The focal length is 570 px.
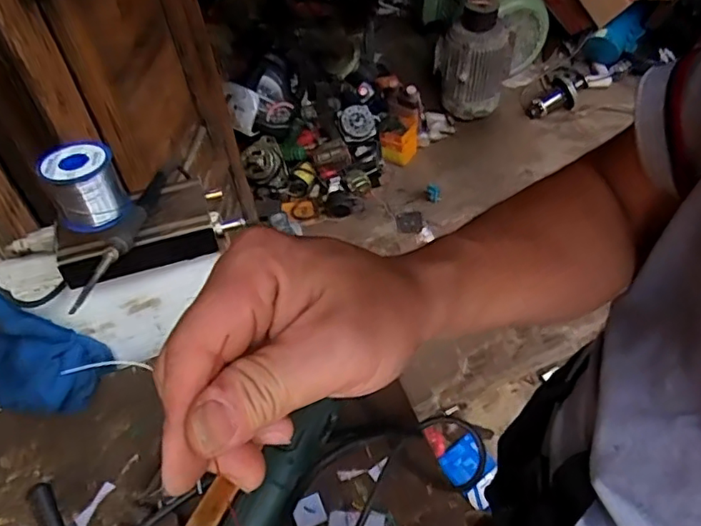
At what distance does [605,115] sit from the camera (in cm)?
157.6

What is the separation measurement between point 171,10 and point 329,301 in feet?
3.036

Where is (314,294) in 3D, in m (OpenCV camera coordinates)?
(-0.013, 0.011, 0.206)

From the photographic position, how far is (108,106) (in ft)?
2.795

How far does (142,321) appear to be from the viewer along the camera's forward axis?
25.15 inches

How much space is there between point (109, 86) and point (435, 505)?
0.714m

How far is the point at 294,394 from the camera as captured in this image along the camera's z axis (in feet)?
0.634

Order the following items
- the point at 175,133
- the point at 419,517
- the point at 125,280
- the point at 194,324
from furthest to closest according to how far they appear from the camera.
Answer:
1. the point at 175,133
2. the point at 125,280
3. the point at 419,517
4. the point at 194,324

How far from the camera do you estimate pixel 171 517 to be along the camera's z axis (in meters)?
0.512

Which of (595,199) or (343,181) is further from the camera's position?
(343,181)

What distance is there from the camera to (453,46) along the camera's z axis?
1.515 m

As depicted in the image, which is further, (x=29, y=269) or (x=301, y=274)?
(x=29, y=269)

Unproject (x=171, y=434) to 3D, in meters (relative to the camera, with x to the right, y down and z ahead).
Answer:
(-0.056, 0.054, 0.183)

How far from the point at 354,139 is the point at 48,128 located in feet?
3.094

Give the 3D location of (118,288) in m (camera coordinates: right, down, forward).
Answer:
(-0.233, 0.026, 0.590)

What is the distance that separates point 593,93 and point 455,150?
1.367 ft

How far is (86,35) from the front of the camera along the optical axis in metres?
0.751

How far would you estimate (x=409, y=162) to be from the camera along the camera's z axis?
169.0cm

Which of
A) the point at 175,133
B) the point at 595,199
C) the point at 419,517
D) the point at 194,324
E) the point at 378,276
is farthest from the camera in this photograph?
the point at 175,133

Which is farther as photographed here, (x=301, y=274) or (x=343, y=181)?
(x=343, y=181)

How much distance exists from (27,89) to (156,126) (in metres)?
0.290

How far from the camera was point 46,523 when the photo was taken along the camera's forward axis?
0.456 m

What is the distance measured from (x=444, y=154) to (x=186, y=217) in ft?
4.071
